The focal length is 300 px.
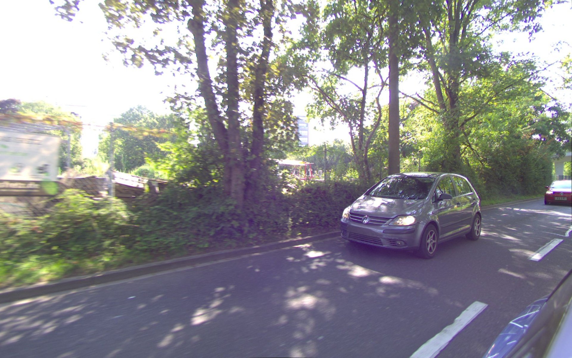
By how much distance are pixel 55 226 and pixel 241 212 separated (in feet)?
9.93

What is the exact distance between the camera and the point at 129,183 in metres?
5.72

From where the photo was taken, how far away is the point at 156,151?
19.4ft

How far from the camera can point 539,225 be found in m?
9.13

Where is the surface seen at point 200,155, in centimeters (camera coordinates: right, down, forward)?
(-198, -46, 712)

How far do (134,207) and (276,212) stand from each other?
10.1 feet

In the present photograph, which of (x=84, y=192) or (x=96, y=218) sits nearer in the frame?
(x=96, y=218)

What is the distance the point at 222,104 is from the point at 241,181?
1731 millimetres

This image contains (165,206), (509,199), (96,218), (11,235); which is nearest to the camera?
(11,235)

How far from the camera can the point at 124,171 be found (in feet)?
18.8

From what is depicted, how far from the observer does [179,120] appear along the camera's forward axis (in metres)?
5.31

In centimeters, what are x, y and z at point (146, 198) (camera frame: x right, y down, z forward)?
(-272, 45, 592)

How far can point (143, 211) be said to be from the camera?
5579 millimetres

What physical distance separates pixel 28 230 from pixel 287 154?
5738 mm

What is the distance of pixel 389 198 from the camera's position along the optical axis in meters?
5.96

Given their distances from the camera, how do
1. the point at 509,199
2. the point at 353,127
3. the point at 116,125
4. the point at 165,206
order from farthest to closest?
the point at 509,199 → the point at 353,127 → the point at 165,206 → the point at 116,125

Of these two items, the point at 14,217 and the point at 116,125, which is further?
the point at 116,125

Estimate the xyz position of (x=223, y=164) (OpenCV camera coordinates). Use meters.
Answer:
(-1.22, -0.23, 6.11)

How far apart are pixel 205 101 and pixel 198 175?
1742 millimetres

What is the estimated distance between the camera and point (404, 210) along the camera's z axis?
5.30 m

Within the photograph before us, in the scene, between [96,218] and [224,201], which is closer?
[96,218]

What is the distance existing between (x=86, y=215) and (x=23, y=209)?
1.03 meters

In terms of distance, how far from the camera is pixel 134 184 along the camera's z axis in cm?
577
